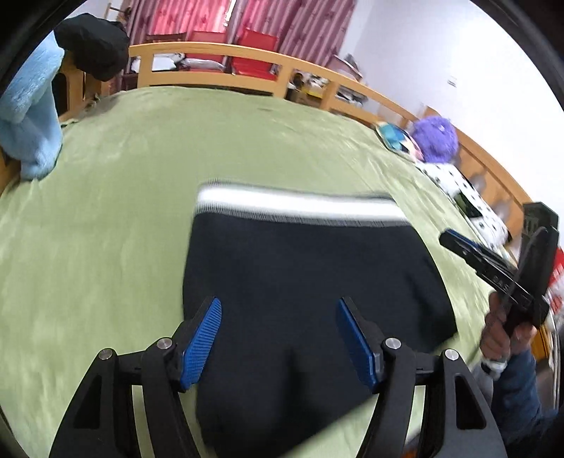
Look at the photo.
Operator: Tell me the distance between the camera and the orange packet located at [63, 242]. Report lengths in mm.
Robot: Orange packet not found
